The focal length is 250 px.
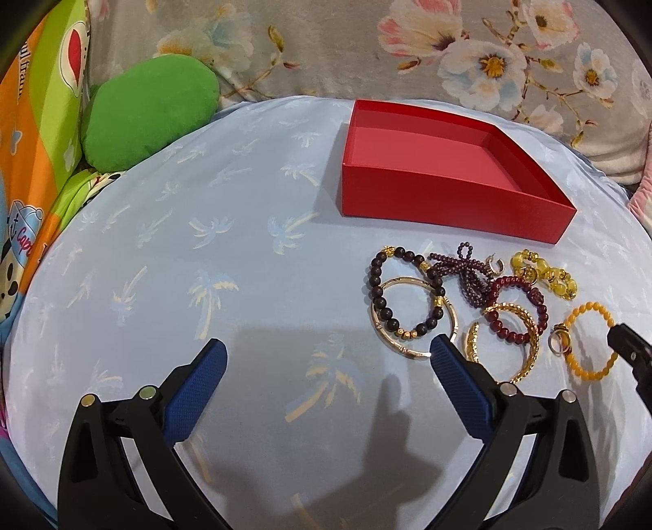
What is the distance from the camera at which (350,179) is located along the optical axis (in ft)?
0.59

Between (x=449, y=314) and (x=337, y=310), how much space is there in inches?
3.01

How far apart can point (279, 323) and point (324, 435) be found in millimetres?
74

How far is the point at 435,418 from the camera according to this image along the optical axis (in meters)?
0.11

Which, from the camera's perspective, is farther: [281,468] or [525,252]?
[525,252]

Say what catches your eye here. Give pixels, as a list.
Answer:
- dark bead bracelet (401, 294)

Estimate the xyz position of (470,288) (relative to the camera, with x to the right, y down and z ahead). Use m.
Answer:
(0.104, 0.017, 0.159)

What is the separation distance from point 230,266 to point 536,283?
0.26m

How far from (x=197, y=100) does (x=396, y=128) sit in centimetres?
41.0

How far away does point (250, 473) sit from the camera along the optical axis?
0.09m

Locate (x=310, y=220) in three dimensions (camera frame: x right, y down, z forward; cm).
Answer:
(-1.3, -3.7, 21.0)

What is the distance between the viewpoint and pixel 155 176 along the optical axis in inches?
11.54

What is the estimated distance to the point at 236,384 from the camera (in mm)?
127

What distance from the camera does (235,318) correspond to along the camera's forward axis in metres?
0.15

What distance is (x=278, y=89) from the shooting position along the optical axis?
0.48 metres

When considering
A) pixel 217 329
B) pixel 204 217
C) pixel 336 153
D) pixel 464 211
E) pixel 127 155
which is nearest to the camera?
pixel 217 329

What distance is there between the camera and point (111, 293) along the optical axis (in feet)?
0.54

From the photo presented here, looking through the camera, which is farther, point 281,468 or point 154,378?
point 154,378
